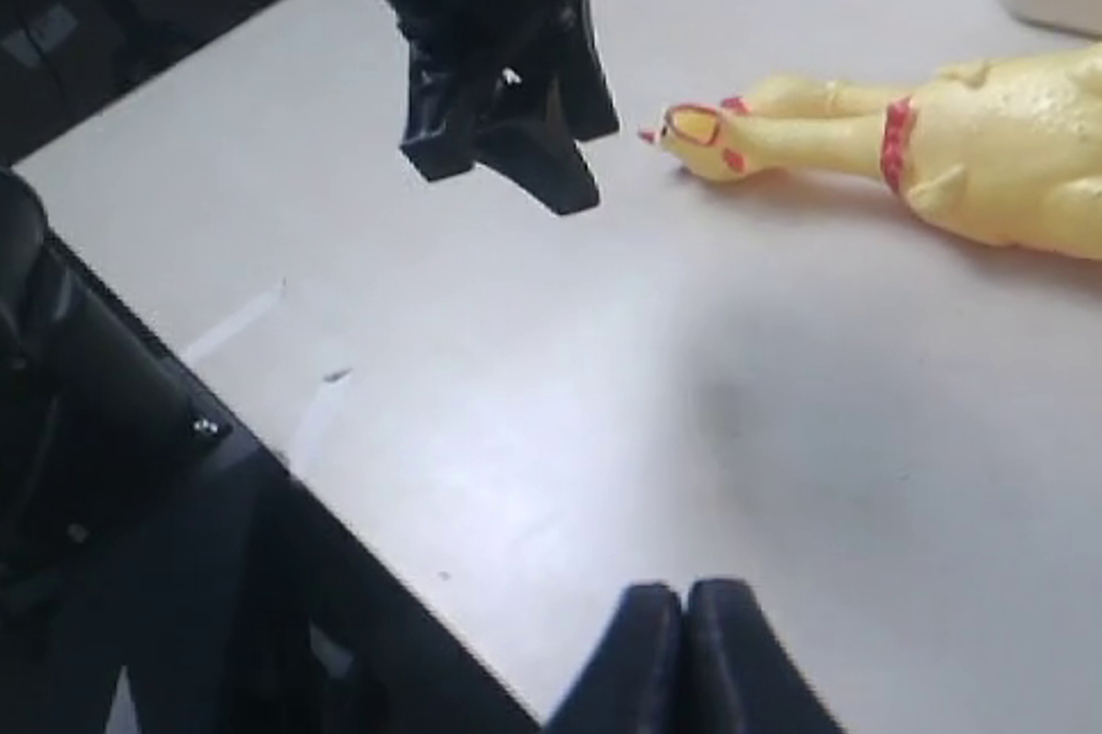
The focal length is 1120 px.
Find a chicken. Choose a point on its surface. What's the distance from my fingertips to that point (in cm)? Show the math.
Where the fingertips would meet: at (679, 659), depth ≈ 12.0 cm
Chicken: at (1066, 152), depth ≈ 44.6 cm
Ahead = object depth - fingertip depth = 44.6 - 12.0 = 32.6 cm
Right of the fingertips ≈ 15.1 cm
Down from the fingertips ≈ -11.4 cm
Total distance = √(ahead² + right² + down²) = √(32.6² + 15.1² + (-11.4)²) = 37.7 cm
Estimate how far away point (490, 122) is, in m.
0.384
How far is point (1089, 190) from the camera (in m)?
0.440
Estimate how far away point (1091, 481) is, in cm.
41.5
